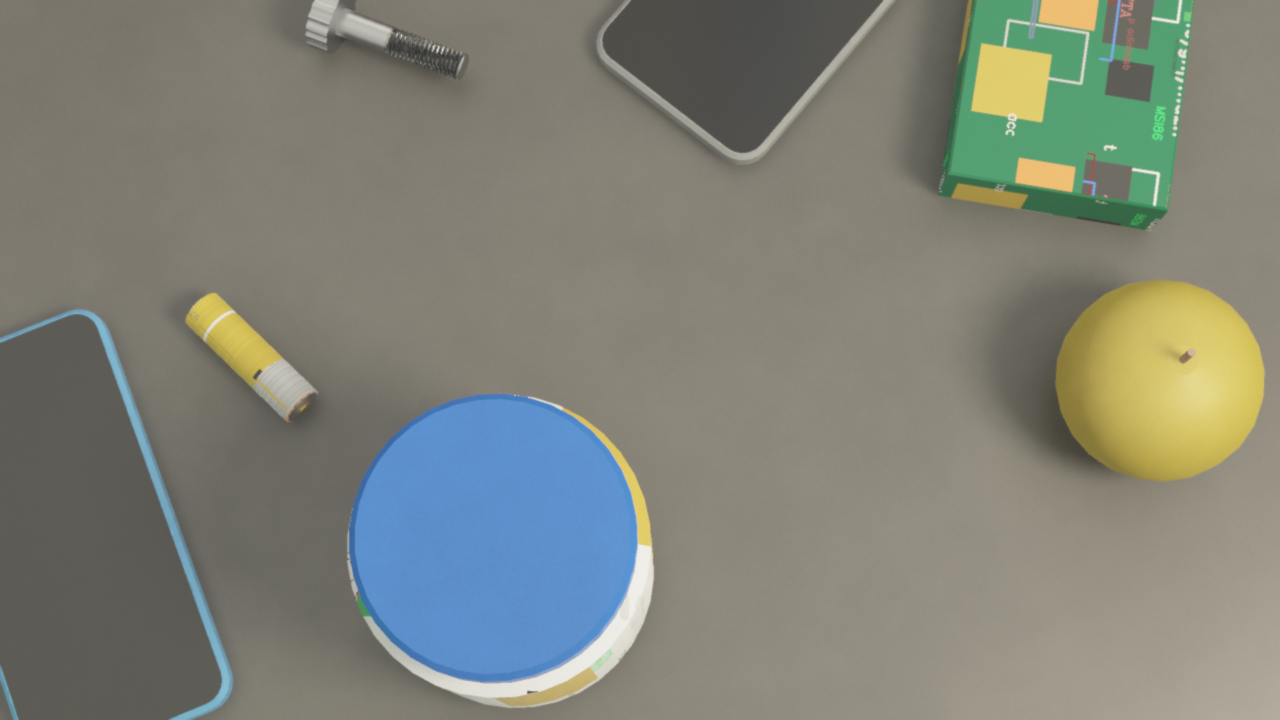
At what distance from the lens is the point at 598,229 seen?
64.8 centimetres

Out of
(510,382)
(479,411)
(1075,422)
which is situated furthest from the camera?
(510,382)

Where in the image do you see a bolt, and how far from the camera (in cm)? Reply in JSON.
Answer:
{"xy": [377, 36], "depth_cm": 64.7}

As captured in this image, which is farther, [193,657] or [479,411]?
[193,657]

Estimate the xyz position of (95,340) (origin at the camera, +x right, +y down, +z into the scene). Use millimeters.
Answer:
(-184, -7, 634)

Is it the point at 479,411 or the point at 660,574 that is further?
the point at 660,574

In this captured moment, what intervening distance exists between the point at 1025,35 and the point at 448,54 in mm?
197

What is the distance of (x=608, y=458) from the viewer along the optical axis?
532 mm

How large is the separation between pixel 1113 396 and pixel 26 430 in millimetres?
355

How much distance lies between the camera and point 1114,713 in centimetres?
60.8

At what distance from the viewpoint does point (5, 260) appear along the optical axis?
2.130 ft

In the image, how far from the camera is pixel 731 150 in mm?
645

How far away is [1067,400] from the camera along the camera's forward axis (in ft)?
1.951

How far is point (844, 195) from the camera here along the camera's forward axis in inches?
25.54

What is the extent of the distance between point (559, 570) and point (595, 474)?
0.029m

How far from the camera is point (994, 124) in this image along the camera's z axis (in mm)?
627

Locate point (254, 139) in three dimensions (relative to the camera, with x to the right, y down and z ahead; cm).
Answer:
(-13.5, -7.7, 65.7)

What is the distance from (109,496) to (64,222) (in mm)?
101
